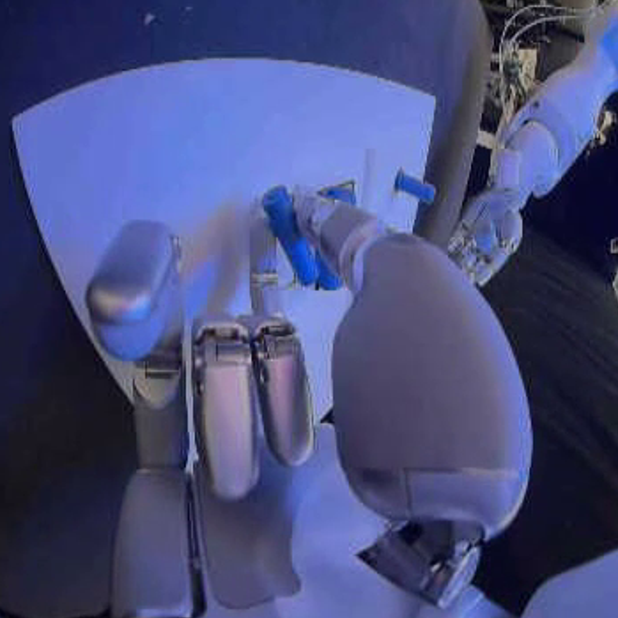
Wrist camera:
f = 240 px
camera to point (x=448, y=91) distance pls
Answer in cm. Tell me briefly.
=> The camera sees point (x=448, y=91) at a depth of 28.0 centimetres.
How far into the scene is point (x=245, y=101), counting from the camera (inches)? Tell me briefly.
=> From the viewpoint of this photo, point (x=245, y=101) is 4.3 inches away.
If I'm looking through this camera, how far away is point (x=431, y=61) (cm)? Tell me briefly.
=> Seen from the camera, point (x=431, y=61) lies at a depth of 21.6 centimetres.
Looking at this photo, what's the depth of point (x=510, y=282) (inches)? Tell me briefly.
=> In this image, the depth of point (x=510, y=282) is roughly 51.9 inches.
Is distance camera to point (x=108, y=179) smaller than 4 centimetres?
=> No.
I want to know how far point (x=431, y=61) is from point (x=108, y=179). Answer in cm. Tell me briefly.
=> The distance from point (x=431, y=61) to point (x=108, y=179) is 34.7 centimetres.
